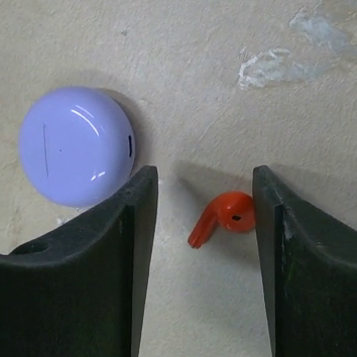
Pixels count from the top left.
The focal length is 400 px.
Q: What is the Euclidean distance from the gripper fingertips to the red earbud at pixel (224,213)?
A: 17 mm
